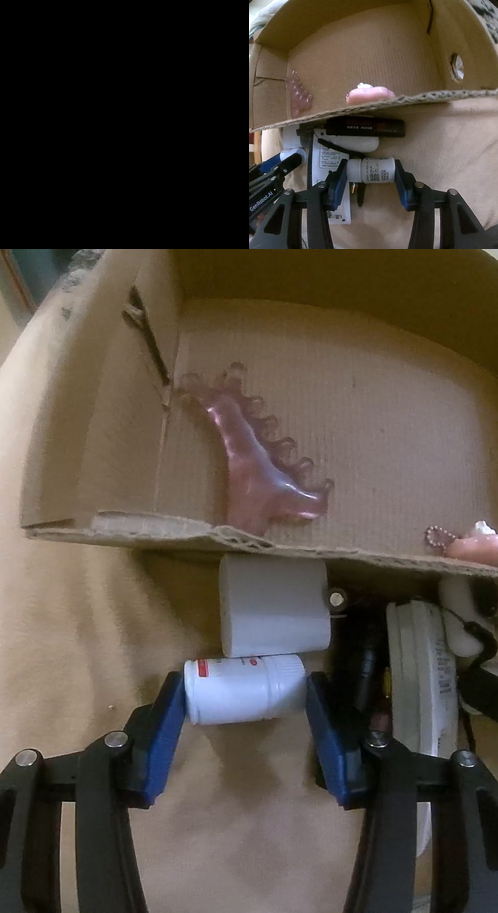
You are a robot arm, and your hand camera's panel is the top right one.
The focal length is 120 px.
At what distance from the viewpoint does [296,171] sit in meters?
0.16

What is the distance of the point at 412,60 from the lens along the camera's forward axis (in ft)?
0.40

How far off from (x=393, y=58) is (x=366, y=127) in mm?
93

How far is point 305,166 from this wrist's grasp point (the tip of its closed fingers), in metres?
0.11

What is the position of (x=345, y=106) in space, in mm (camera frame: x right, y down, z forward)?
(-36, -24, 151)

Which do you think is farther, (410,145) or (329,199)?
(410,145)

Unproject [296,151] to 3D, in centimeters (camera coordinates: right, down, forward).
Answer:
(-11.1, 3.8, 14.0)

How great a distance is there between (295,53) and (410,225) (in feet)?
1.17

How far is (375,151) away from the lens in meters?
0.13

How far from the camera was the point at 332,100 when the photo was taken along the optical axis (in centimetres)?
15.7

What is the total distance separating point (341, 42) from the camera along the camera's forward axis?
0.15 m

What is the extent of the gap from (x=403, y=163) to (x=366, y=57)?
5.45 inches

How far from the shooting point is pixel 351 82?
0.15 m

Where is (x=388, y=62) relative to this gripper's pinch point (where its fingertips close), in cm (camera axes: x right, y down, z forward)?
(2.0, -12.2, 0.6)

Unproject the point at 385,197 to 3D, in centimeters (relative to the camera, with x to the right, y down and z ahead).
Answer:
(1.4, 8.2, 11.5)

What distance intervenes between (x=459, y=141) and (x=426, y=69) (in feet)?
0.30

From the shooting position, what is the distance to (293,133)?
0.480 feet

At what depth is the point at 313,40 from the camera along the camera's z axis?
0.16 meters

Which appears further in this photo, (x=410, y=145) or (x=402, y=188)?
(x=410, y=145)

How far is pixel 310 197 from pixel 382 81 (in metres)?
0.14

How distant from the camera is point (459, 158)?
0.10 m

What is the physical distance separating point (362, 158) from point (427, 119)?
0.08 metres

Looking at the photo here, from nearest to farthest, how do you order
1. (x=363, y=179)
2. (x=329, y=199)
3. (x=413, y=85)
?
(x=329, y=199)
(x=363, y=179)
(x=413, y=85)

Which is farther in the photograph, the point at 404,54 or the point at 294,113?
the point at 294,113

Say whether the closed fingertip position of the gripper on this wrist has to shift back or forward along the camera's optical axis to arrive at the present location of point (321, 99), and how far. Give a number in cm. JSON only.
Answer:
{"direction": "forward", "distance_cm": 3.7}

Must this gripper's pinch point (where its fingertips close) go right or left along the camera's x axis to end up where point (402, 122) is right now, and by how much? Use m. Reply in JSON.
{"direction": "right", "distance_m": 0.031}

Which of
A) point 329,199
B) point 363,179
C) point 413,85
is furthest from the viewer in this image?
point 413,85
